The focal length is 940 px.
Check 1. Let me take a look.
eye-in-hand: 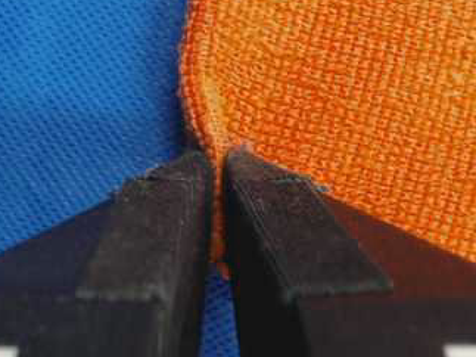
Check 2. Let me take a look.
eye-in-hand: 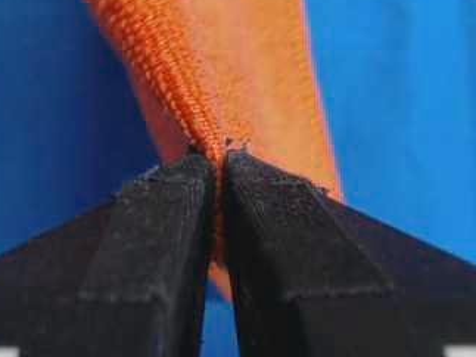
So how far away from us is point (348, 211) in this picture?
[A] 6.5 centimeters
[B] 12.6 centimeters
[B] 12.6 centimeters
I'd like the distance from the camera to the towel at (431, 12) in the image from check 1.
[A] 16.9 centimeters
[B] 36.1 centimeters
[A] 16.9 centimeters
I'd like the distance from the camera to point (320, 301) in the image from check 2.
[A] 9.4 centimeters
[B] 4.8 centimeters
[A] 9.4 centimeters
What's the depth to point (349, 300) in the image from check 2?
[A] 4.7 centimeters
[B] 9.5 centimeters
[B] 9.5 centimeters
